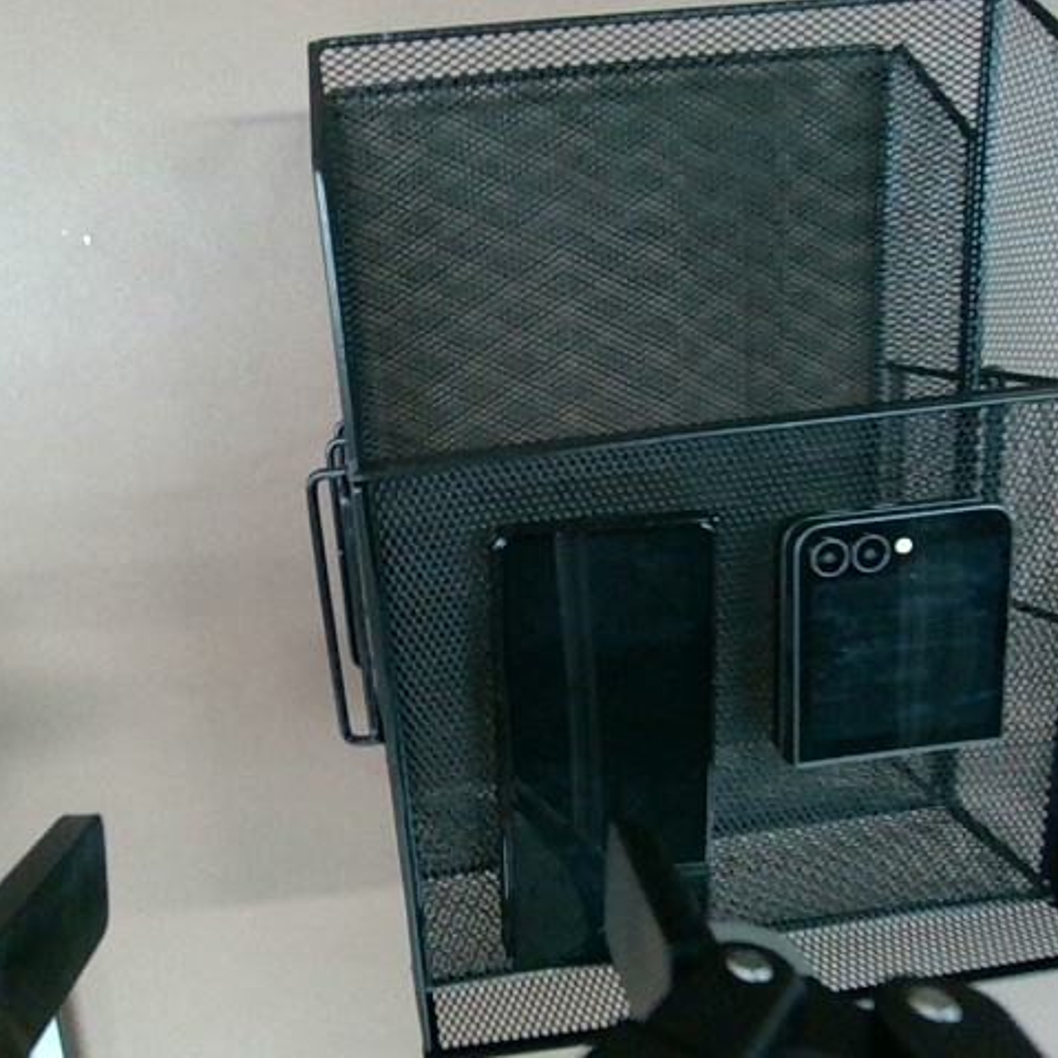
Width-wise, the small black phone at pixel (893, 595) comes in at 0.073 m.
